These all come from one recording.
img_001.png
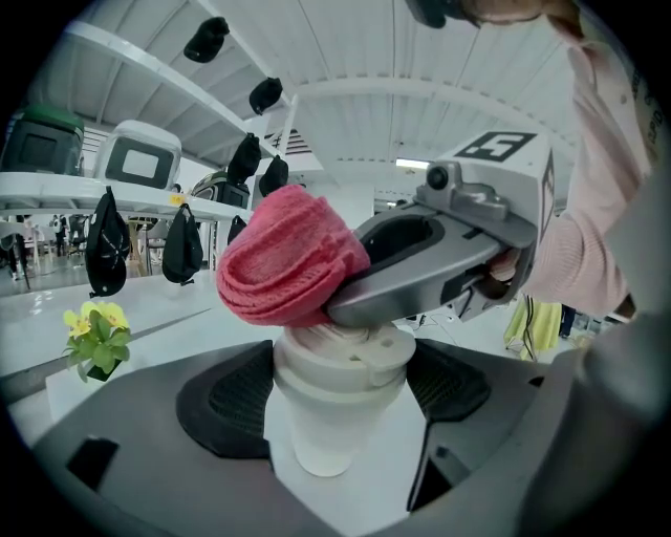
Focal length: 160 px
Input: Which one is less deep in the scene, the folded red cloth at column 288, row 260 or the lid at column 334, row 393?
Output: lid
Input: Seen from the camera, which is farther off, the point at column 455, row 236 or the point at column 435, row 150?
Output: point at column 435, row 150
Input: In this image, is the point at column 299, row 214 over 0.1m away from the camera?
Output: No.
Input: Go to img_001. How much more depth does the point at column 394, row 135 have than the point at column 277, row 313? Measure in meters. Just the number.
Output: 2.109
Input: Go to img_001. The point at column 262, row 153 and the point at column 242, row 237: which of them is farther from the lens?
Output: point at column 262, row 153
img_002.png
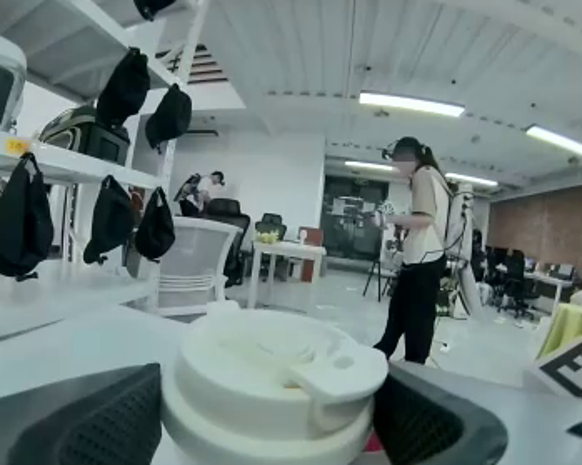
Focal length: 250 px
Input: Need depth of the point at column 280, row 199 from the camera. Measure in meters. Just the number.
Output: 4.676
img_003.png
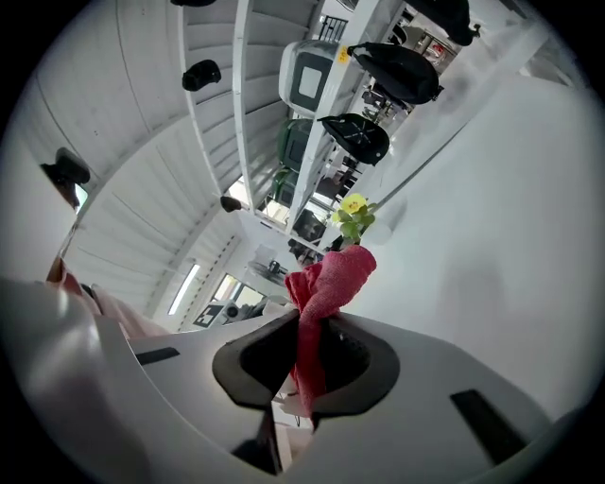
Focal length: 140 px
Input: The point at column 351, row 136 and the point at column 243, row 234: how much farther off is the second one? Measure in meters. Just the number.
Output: 4.117
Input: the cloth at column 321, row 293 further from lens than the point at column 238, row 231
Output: No.
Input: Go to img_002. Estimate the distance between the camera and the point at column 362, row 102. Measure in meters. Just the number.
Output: 2.726
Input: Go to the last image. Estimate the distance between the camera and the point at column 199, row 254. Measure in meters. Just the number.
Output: 2.955
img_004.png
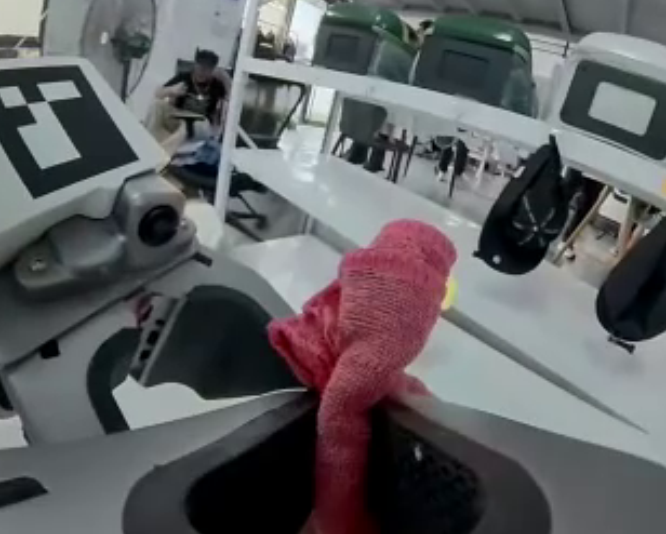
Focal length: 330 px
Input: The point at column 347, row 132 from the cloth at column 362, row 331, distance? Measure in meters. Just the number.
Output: 2.402
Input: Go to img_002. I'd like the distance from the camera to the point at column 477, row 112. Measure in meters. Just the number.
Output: 3.010
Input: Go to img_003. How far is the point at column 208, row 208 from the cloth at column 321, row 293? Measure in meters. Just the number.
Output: 3.384
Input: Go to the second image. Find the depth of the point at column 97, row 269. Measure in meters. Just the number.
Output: 0.974
